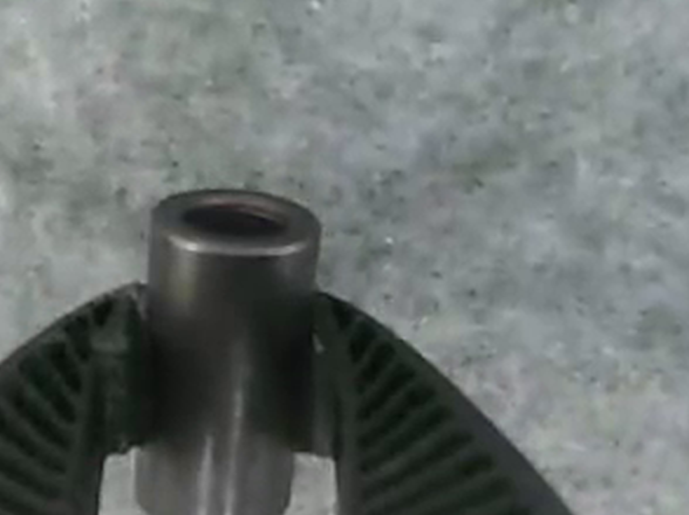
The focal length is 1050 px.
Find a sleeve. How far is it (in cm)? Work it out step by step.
Location: (226, 349)
Edge pixels: (153, 359), (312, 369)
Size in the image = √((312 - 153)² + (369 - 359)²) = 159 px
Physical size ≈ 1.7 cm
Distance = focal length × physical size / size in the image = 1050 × 1.7 / 159 = 11.2 cm
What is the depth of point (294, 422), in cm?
11.7
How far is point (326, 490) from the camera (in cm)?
13.7
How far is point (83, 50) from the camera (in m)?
0.128
